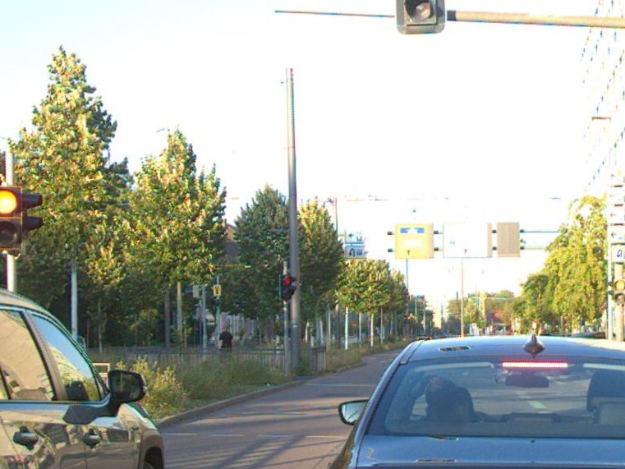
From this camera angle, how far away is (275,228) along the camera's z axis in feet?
170

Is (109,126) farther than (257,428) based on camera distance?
Yes

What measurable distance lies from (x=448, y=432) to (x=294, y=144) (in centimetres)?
4083

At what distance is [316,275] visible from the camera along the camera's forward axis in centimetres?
6260

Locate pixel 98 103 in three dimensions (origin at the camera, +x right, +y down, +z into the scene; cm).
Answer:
(-415, -243, 2692)

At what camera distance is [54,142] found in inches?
1040

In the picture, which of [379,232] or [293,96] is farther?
[379,232]

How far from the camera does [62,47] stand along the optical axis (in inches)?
1070

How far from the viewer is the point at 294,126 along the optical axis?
45626 mm

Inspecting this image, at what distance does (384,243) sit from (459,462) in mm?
70988

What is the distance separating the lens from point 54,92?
1073 inches

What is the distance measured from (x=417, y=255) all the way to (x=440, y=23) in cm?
5867

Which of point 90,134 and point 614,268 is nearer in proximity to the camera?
point 90,134

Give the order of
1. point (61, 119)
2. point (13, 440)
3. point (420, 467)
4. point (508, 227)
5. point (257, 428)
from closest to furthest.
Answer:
point (420, 467) → point (13, 440) → point (257, 428) → point (61, 119) → point (508, 227)

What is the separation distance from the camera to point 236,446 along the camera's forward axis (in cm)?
1728

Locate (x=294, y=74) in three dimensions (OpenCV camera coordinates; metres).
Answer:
(-0.57, -5.15, 45.71)

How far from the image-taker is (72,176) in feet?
89.4

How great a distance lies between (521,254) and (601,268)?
25.0 meters

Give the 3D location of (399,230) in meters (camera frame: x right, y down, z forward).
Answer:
(4.94, -0.23, 75.29)

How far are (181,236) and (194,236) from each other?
1.04 feet

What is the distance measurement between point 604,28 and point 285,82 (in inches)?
1166

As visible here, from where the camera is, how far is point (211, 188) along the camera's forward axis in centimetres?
3529

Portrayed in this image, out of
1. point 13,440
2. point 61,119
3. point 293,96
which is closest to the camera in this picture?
point 13,440
